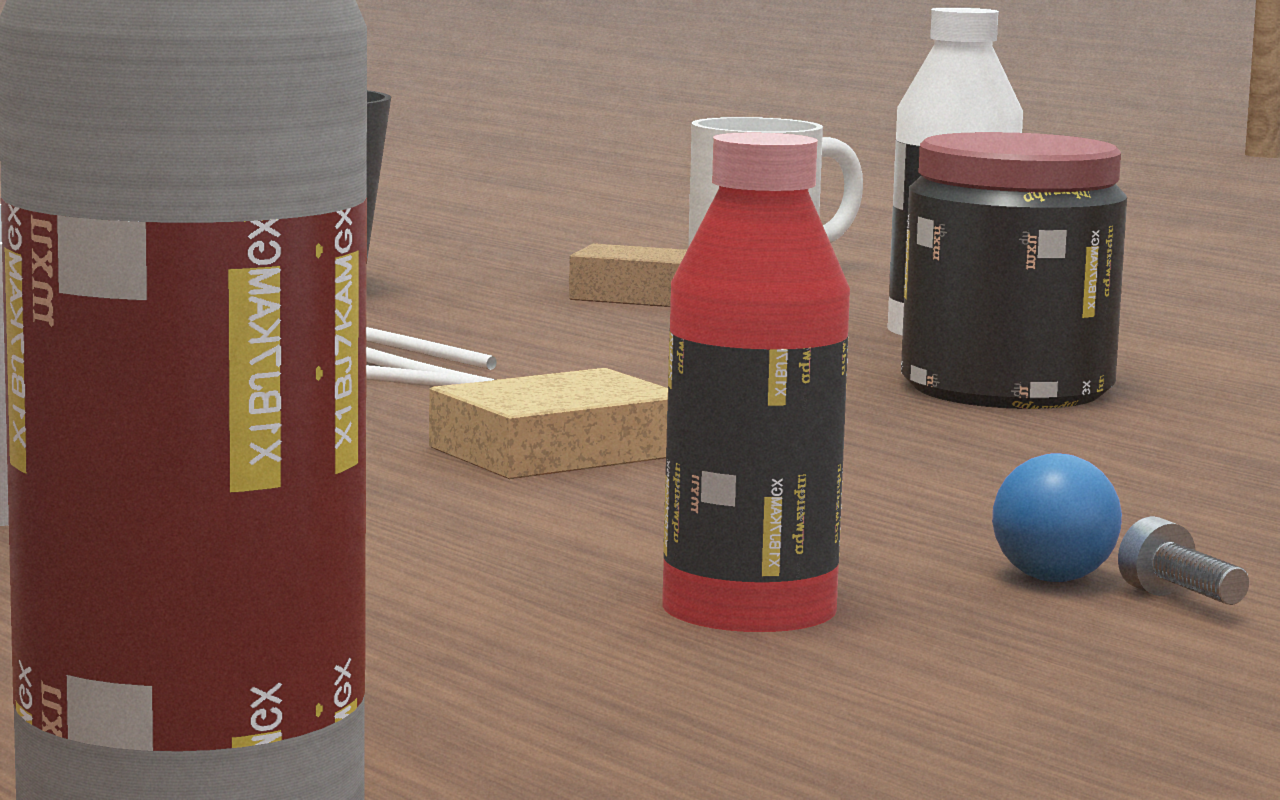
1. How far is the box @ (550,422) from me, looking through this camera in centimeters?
Roughly 97.0 centimetres.
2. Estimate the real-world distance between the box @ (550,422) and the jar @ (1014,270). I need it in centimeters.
roughly 22.2 centimetres
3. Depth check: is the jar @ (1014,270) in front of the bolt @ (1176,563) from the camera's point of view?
No
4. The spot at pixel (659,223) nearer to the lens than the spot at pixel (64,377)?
No
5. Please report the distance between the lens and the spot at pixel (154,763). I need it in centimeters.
Depth: 56.5 centimetres.
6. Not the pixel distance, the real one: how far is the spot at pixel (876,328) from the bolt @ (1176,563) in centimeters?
Roughly 45.1 centimetres in a straight line.
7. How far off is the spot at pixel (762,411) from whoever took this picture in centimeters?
Maybe 78.0 centimetres.
